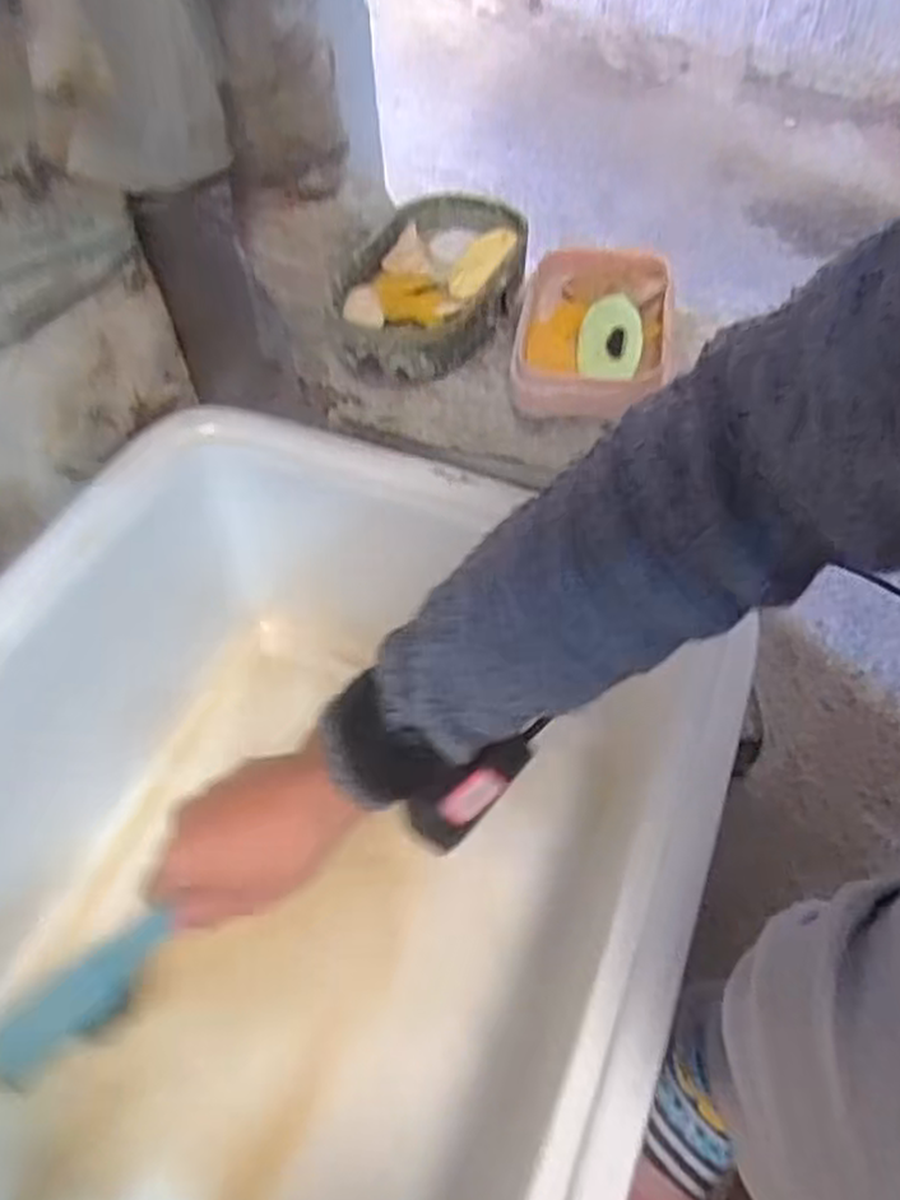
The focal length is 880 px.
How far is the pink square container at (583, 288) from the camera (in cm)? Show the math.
Opposite edges: (590, 247), (590, 419)
True size ≈ 9.8 cm
Size in the image = 419 - 247 = 172 px
Depth = focal length × true size / size in the image = 880 × 9.8 / 172 = 50.1 cm
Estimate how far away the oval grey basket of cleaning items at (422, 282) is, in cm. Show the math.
Opposite edges: (335, 288), (519, 288)
True size ≈ 11.1 cm
Size in the image = 519 - 335 = 184 px
Depth = focal length × true size / size in the image = 880 × 11.1 / 184 = 53.1 cm
